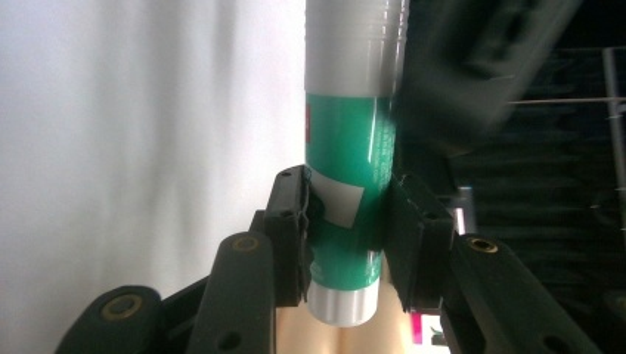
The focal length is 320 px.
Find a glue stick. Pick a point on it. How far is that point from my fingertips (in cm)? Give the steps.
Where the fingertips would meet: pixel (337, 195), depth ~ 11.2 cm
Glue stick: pixel (355, 27), depth ~ 7.4 cm
Forward = object depth - fingertip depth = 7.4 - 11.2 = -3.8 cm
Right of the fingertips ~ 0.1 cm
Down from the fingertips ~ -4.1 cm
Distance = sqrt(forward**2 + right**2 + down**2) = sqrt((-3.8)**2 + 0.1**2 + (-4.1)**2) = 5.6 cm
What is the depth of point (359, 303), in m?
0.097
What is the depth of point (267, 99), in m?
0.256
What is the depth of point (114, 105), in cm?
10.4
